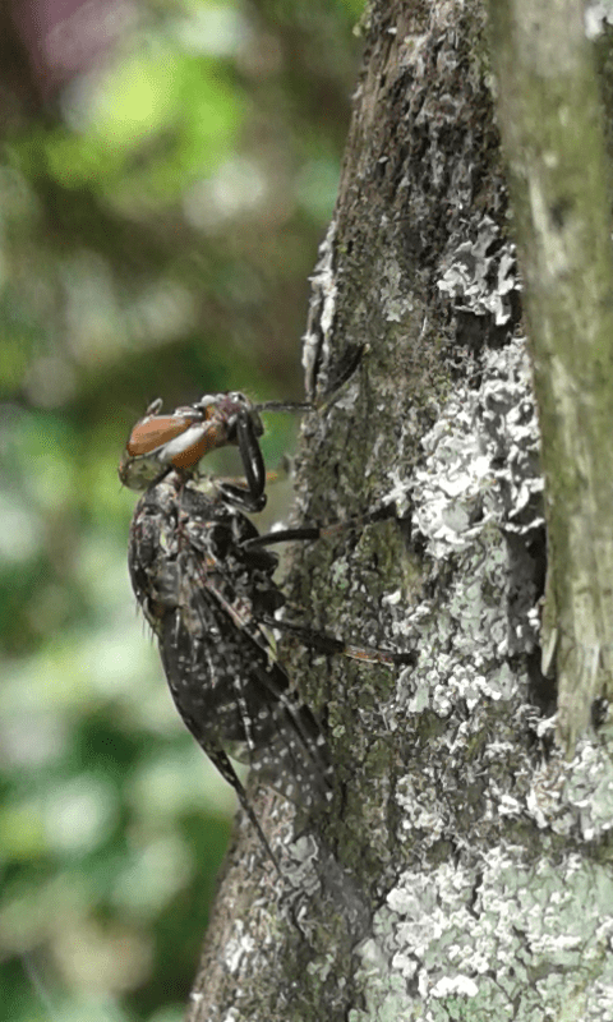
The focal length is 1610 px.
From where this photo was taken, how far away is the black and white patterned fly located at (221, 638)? Approximately 4.1 centimetres.
